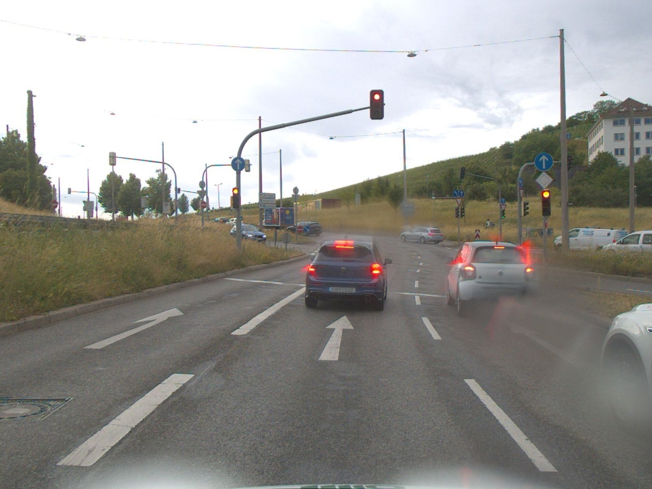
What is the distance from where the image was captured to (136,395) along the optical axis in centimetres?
630

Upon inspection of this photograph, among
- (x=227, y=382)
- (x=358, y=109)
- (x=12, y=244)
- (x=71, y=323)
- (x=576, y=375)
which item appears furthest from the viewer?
(x=358, y=109)

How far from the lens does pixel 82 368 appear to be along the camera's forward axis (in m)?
7.57

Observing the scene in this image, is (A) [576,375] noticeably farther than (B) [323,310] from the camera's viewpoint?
No

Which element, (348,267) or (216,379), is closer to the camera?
(216,379)

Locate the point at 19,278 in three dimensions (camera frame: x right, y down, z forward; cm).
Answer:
(-533, 56, 1139)

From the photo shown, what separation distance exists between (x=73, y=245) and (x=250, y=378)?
847cm

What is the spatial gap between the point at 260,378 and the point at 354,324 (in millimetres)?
4892

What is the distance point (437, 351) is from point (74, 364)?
478 cm

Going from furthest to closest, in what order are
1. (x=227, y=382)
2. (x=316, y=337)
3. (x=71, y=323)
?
(x=71, y=323) > (x=316, y=337) > (x=227, y=382)

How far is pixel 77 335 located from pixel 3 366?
7.60ft

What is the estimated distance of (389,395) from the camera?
21.4 ft

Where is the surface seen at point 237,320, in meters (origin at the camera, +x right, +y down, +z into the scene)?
(-1.65, 1.35, 12.20)

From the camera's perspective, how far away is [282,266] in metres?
29.7

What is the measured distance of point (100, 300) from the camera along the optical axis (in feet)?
44.5

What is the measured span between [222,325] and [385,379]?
4799mm

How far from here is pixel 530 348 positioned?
9566 mm

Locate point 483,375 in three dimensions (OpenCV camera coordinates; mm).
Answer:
(1804, 1439, 7586)

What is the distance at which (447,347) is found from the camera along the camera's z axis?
9612 mm

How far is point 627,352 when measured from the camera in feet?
18.6

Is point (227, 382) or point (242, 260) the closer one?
point (227, 382)

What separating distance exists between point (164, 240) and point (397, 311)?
838 cm

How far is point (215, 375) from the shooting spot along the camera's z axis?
290 inches
